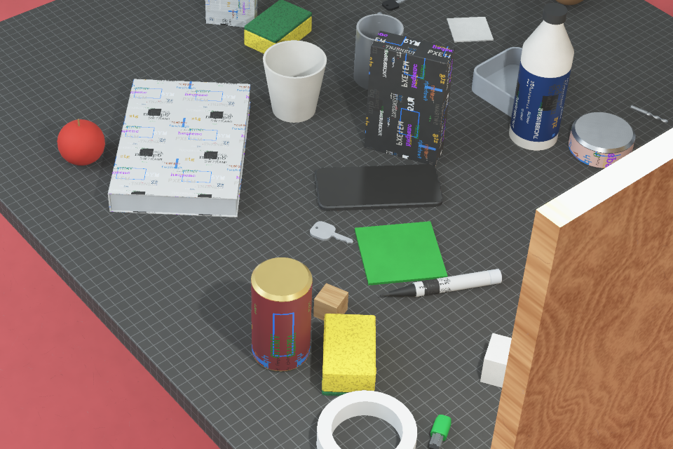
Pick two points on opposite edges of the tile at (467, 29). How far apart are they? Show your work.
Real size ≈ 5.8 cm
Endpoints: (450, 30), (488, 28)
Size in pixels = sqrt((488 - 450)^2 + (30 - 28)^2) = 38 px
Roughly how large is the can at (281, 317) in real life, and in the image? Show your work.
Real size ≈ 13.2 cm
Endpoints: (281, 257), (281, 370)
Size in pixels = 370 - 257 = 113 px
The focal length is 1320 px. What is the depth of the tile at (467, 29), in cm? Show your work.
Depth = focal length * real size / size in pixels = 1320 * 5.8 / 38 = 201.5 cm
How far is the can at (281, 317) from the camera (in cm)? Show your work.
Depth = focal length * real size / size in pixels = 1320 * 13.2 / 113 = 154.2 cm
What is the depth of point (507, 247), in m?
1.64
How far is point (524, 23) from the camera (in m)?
2.00
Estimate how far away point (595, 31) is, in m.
1.99
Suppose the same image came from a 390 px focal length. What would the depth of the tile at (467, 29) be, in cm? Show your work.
Depth = focal length * real size / size in pixels = 390 * 5.8 / 38 = 59.5 cm
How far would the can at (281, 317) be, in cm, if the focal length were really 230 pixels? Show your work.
Depth = focal length * real size / size in pixels = 230 * 13.2 / 113 = 26.9 cm
